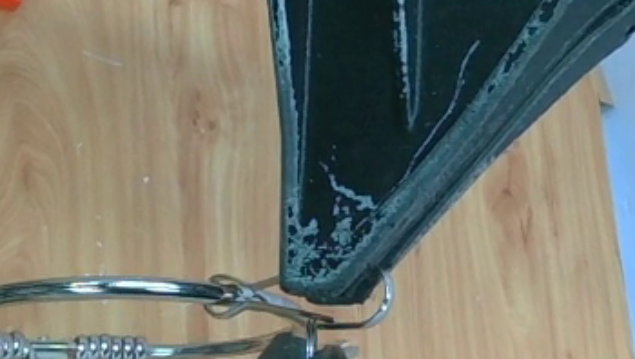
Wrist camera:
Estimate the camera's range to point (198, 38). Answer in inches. 19.2 inches or so.
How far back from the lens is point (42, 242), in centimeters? Estimated at 39.3 centimeters.
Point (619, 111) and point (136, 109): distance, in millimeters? roughly 499 millimeters
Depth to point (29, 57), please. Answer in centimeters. That's 41.9 centimeters.
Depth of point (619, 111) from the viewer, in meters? I'd say 0.753 meters.
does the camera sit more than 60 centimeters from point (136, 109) no
